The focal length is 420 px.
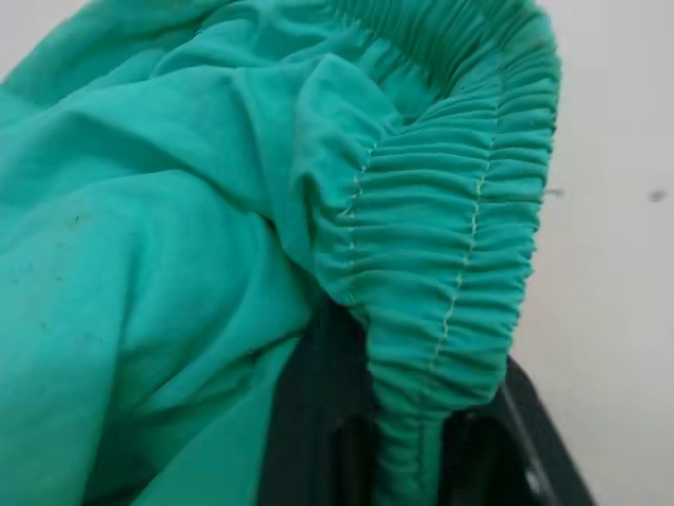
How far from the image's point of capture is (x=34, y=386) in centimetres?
6.5

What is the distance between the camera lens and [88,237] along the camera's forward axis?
0.258ft

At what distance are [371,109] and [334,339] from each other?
0.050 meters

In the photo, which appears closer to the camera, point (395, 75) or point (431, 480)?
point (431, 480)

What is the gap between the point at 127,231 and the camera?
0.266 feet

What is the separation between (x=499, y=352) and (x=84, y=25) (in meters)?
0.161

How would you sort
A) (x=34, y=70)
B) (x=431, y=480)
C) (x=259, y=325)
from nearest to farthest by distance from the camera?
(x=431, y=480) → (x=259, y=325) → (x=34, y=70)

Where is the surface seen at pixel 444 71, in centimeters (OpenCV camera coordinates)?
(2.4, -3.9, 9.0)

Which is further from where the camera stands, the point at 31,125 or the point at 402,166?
the point at 31,125

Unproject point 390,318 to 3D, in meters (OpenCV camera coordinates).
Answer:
(0.008, 0.010, 0.062)

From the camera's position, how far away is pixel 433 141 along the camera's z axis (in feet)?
0.237

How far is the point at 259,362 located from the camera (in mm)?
88

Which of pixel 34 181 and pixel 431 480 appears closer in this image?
pixel 431 480

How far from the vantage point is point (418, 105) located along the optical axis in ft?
0.309

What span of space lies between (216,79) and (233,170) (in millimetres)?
27

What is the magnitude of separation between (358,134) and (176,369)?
57 mm

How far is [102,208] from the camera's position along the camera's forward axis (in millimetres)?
85

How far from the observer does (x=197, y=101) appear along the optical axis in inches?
4.10

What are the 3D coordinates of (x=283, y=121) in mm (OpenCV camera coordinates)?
(-11, -30, 94)

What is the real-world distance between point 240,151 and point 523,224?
0.064 m

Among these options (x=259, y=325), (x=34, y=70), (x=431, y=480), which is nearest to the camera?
(x=431, y=480)

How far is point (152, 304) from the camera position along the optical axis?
7.5cm

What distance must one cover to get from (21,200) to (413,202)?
0.330 ft
